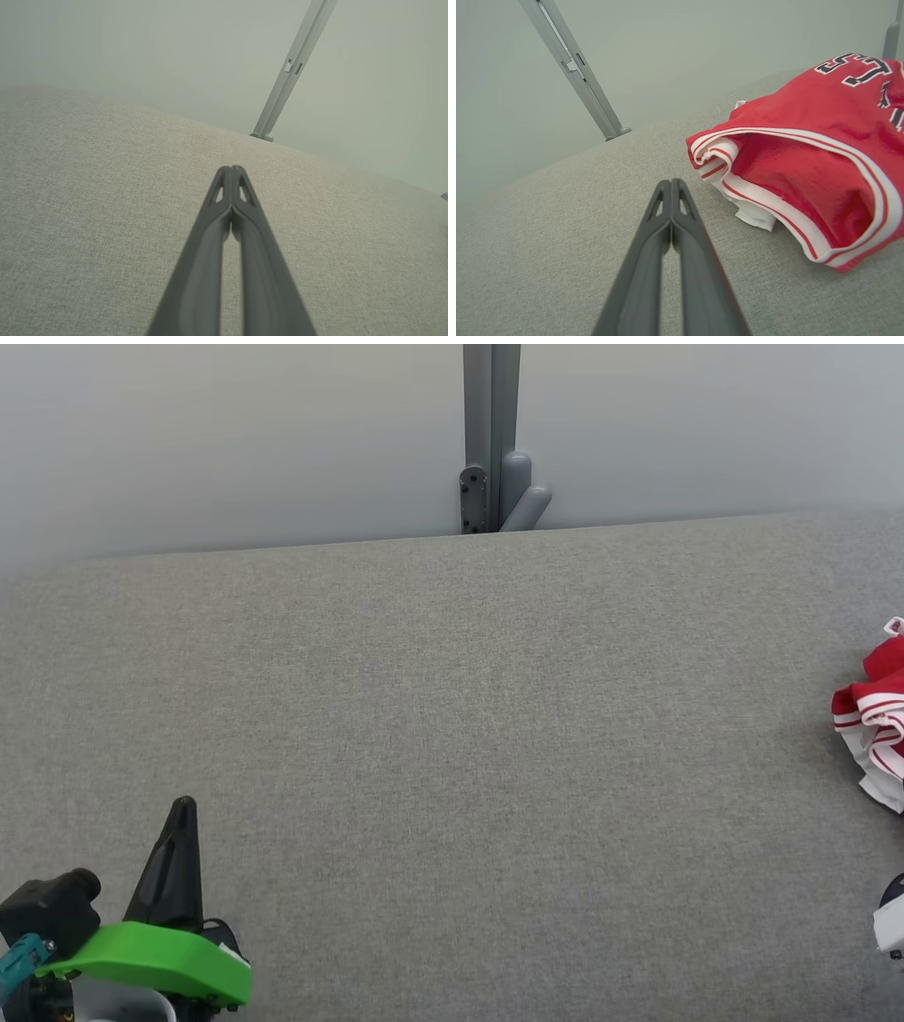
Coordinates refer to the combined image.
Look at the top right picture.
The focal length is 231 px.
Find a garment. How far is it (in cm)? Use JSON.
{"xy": [830, 154], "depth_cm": 15.5}
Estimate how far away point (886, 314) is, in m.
0.14
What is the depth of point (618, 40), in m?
0.64
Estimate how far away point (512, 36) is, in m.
0.59
